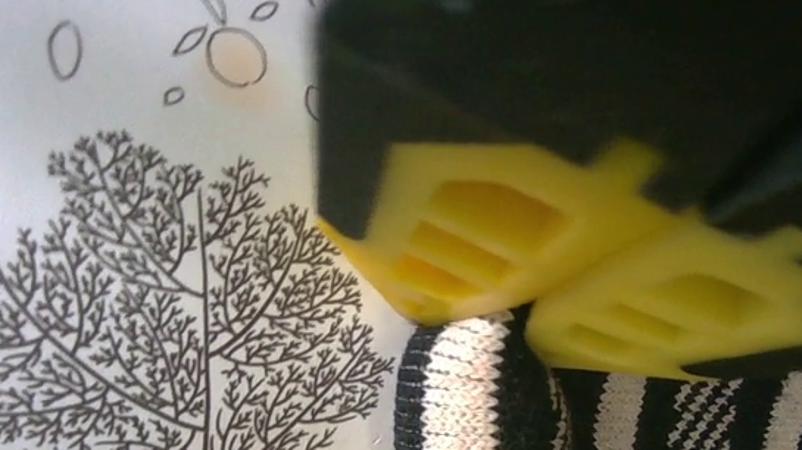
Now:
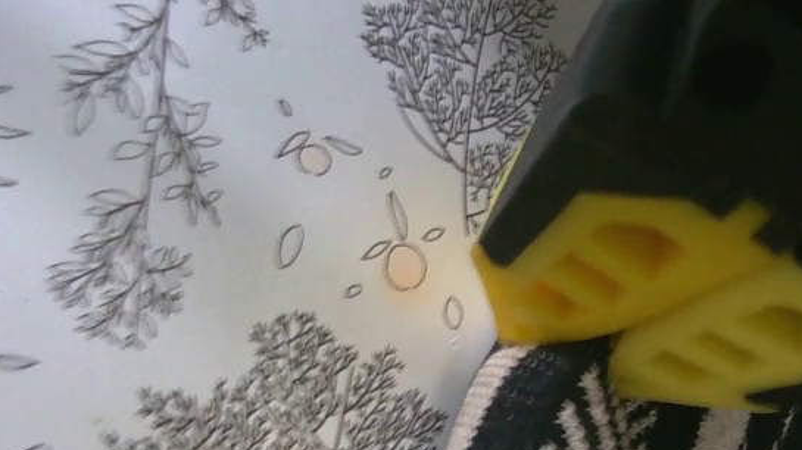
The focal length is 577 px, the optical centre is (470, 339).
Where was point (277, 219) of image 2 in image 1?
[36, 18]
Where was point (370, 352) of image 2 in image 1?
[217, 168]
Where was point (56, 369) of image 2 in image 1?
out of view
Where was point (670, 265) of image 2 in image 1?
moved
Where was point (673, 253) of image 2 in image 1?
moved
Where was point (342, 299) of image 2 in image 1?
[160, 108]
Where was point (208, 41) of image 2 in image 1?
out of view
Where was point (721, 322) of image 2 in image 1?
moved
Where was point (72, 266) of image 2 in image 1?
out of view
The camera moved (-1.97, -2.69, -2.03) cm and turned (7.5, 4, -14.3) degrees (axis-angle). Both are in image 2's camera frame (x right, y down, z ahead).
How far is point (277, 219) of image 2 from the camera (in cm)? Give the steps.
Same point in image 1: (36, 18)
Lens distortion: small
Corrected for the turn = (36, 18) rotated by (-7.5, -4, 14.3) degrees = (89, 0)
Disparity in y = 0 − 219 = -219 px
Pixels from centre = 0 − 339 = -339 px
Depth = (focal length × move down − pixels from centre × move ahead) / disparity = (577 × (-2.69) − (-339) × (-2.03)) / (-219) = (-1552.13 − 688.17) / (-219) = -2240.3 / (-219) = 10.2 cm
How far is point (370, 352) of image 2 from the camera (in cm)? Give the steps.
Same point in image 1: (217, 168)
Lens distortion: small
Corrected for the turn = (217, 168) rotated by (-7.5, -4, 14.3) degrees = (219, 182)
Disparity in y = 182 − 352 = -170 px
Pixels from centre = 182 − 339 = -157 px
Depth = (focal length × move down − pixels from centre × move ahead) / disparity = (577 × (-2.69) − (-157) × (-2.03)) / (-170) = (-1552.13 − 318.71) / (-170) = -1870.84 / (-170) = 11.0 cm
